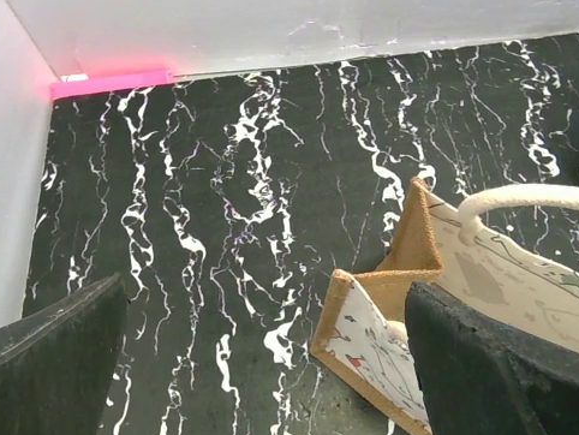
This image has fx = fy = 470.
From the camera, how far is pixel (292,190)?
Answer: 51.6 centimetres.
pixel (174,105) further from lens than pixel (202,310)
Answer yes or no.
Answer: Yes.
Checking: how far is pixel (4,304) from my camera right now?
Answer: Approximately 45.9 centimetres.
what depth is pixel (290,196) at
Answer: It's about 51.2 centimetres away.
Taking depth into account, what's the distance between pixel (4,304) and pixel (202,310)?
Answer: 20.4 centimetres
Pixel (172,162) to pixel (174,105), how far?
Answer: My estimate is 8.7 centimetres.
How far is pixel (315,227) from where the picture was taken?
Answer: 49.3 centimetres or so.
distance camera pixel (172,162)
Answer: Looks like 54.0 centimetres.
